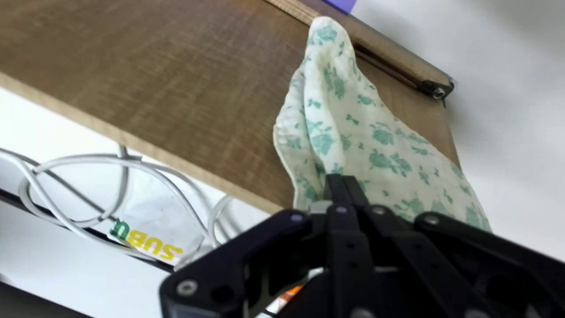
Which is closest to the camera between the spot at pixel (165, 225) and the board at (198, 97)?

Should be the board at (198, 97).

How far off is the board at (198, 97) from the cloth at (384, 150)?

11.6 centimetres

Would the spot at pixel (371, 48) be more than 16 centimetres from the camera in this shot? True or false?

true

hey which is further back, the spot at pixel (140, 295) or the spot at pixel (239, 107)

It's the spot at pixel (140, 295).

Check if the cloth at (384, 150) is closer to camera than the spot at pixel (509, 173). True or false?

true

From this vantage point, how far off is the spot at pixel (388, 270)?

The camera is 9.8 centimetres from the spot at pixel (388, 270).

